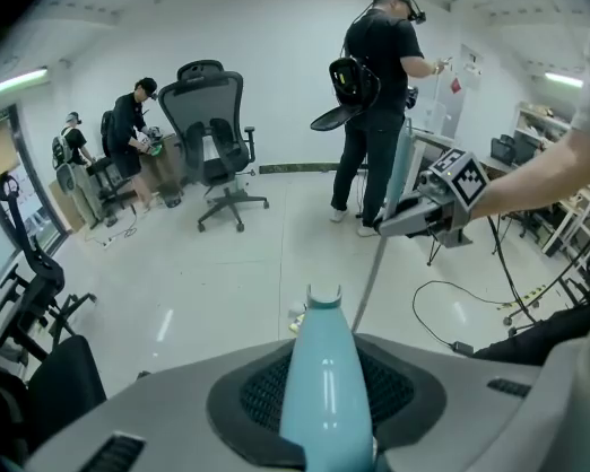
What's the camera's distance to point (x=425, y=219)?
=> Close to 21.6cm.
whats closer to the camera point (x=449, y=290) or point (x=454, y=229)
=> It's point (x=454, y=229).
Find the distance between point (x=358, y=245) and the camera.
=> It's roughly 115.1cm from the lens.
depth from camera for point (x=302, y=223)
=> Its depth is about 140.4cm.
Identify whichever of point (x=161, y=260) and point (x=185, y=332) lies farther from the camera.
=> The farther one is point (x=161, y=260).
